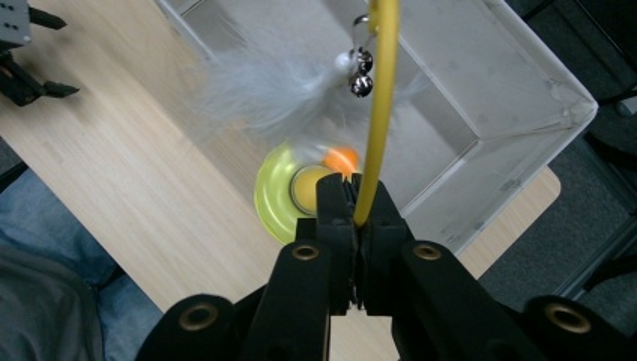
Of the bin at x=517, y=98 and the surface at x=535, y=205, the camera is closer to the bin at x=517, y=98.
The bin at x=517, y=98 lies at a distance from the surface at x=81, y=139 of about sixty-one centimetres.
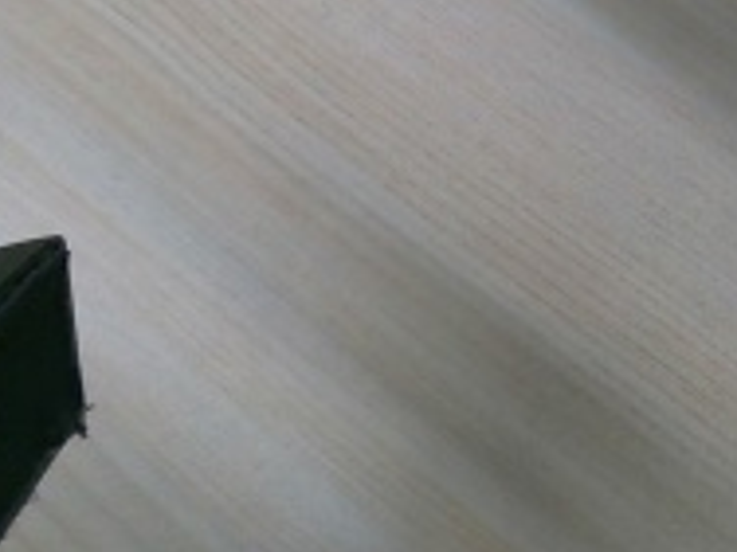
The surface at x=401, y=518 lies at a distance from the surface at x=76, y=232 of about eight centimetres.
